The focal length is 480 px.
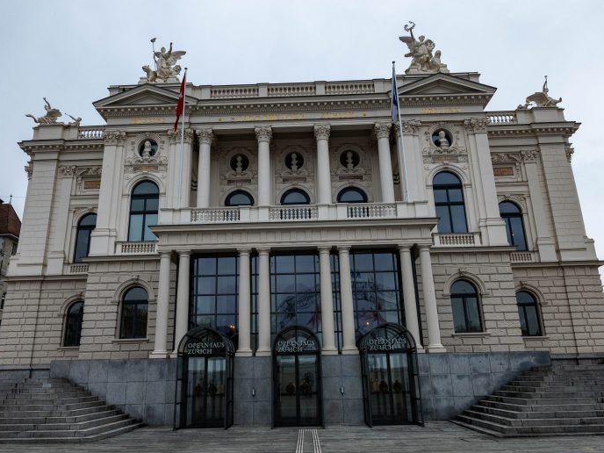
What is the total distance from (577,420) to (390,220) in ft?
37.5

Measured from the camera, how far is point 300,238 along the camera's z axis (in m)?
24.2

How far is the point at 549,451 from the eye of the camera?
504 inches

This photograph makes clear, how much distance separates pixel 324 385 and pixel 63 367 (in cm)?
1279

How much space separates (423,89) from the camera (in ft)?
100

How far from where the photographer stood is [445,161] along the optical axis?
29.9 m

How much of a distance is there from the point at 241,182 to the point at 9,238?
149 ft

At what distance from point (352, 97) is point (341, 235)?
399 inches

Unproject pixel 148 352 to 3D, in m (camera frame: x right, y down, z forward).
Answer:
(-8.42, 6.91, 26.19)

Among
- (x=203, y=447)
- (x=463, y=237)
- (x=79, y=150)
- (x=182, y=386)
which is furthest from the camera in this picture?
(x=79, y=150)

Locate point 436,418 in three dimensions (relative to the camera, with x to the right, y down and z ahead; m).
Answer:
(6.07, 8.65, 21.89)

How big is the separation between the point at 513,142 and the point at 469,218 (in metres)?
8.22

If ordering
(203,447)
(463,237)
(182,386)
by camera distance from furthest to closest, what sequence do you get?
(463,237), (182,386), (203,447)

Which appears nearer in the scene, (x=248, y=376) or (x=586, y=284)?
(x=248, y=376)

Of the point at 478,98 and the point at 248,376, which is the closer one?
the point at 248,376

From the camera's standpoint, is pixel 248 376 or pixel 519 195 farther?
pixel 519 195

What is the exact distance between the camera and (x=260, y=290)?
923 inches

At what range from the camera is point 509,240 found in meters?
31.4

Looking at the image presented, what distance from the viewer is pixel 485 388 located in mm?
22396

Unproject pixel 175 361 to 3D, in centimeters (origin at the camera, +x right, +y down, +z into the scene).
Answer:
(-602, 638, 2263)

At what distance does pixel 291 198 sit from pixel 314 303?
29.1ft

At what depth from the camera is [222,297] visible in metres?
24.4

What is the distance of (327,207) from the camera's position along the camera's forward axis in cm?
2480
